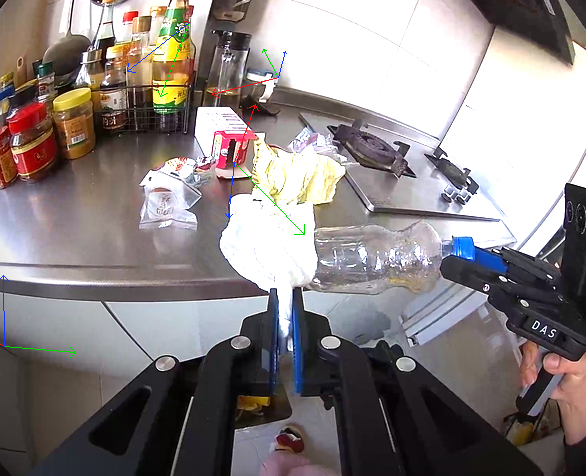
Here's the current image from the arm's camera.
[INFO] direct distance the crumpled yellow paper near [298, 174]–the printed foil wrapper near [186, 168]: 14 cm
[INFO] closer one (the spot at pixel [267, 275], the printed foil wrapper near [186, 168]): The spot at pixel [267, 275]
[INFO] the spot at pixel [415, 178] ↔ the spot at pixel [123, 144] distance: 63 cm
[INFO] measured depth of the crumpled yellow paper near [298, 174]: 30 cm
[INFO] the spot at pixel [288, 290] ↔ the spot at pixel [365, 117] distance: 82 cm
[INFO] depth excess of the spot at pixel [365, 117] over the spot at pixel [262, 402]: 14 cm
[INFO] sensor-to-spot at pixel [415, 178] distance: 53 cm
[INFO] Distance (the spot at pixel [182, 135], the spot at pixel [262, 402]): 73 cm
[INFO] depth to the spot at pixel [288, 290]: 11 cm
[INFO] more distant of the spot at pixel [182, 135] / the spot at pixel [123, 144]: The spot at pixel [182, 135]
